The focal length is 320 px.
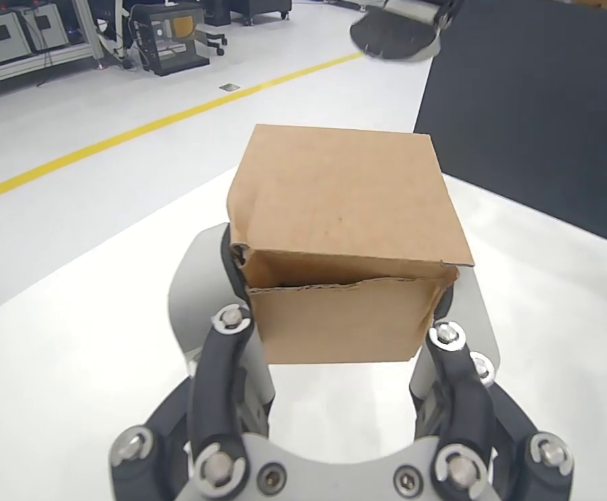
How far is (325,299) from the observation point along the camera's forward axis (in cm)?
10.7

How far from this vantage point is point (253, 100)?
232.0cm

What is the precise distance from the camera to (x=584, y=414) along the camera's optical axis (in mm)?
236

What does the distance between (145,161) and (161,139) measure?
230 millimetres

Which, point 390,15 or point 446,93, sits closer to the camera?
point 390,15

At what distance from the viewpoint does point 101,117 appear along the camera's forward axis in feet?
6.690

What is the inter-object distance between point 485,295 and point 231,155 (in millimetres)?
1669

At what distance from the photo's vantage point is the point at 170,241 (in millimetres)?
382

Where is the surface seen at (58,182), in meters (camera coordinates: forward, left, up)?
(1.571, 1.134, 0.313)

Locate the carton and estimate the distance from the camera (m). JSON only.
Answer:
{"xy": [344, 246], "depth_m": 0.099}

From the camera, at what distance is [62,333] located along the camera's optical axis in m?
0.299

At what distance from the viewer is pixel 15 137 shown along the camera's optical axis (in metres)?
1.855

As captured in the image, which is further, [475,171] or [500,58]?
[475,171]

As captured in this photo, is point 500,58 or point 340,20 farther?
point 340,20

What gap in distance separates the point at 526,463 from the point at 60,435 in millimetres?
299

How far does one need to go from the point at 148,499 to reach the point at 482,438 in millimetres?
71

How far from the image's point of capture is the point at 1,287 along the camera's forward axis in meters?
1.151

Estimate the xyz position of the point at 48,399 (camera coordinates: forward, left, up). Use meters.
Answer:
(0.257, 0.198, -0.115)

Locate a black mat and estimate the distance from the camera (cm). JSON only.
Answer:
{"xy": [566, 118], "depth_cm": 74.8}
